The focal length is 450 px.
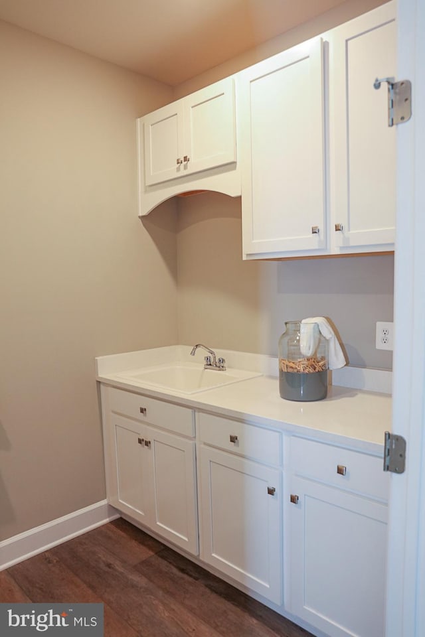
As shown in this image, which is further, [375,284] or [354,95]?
[375,284]

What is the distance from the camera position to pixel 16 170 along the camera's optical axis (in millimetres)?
2166

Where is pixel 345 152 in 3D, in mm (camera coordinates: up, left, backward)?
(629, -505, -1714)

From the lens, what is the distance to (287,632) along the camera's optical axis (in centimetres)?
173

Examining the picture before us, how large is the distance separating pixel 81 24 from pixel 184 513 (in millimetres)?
2332

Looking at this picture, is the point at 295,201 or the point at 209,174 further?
the point at 209,174

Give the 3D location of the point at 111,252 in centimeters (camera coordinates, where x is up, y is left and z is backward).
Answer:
(37, 57, -255)

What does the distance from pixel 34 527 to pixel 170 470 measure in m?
0.79

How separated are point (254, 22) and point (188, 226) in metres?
1.14

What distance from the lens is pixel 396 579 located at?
38.4 inches

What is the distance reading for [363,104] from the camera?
165cm

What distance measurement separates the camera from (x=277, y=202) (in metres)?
1.95

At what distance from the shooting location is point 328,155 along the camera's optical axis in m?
1.77

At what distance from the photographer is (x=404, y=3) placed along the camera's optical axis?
0.91 metres

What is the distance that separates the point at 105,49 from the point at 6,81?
56 cm

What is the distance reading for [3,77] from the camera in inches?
82.4

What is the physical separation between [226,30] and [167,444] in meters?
2.02

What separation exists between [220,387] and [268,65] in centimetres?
144

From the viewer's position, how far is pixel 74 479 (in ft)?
8.01

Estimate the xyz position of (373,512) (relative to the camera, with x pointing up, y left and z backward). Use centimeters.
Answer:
(-61, -51, -143)

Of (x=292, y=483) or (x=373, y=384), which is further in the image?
(x=373, y=384)
